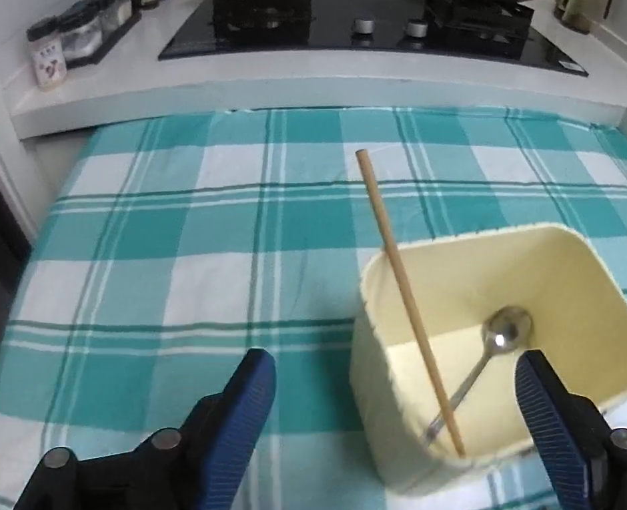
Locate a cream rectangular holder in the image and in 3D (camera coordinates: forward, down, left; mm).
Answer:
[590,268], at (225, 10, -179)

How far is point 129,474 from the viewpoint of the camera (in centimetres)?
7.3

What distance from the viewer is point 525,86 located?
52.3 centimetres

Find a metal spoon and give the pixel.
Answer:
(497, 342)

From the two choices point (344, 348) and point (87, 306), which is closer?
point (344, 348)

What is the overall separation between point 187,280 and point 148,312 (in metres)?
0.047

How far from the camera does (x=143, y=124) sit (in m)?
0.531

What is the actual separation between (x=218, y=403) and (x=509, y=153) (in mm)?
522

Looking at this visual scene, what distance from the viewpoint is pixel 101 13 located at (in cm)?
57.8

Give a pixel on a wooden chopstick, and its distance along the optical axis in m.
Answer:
(407, 295), 0.226 m

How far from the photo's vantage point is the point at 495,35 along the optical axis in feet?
2.142

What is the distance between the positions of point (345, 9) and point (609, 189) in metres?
0.586

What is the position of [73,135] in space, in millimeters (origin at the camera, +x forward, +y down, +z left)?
(555, -181, 390)

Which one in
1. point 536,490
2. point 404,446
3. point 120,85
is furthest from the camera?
point 120,85

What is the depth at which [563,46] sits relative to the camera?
68.8cm

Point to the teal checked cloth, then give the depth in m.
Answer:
(163, 241), 0.398 m

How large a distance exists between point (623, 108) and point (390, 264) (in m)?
0.613

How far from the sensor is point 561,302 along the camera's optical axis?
0.842 ft

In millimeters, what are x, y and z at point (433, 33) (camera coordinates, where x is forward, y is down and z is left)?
(630, -393, -196)

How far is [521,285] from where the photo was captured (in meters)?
0.276

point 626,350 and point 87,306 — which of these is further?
point 87,306
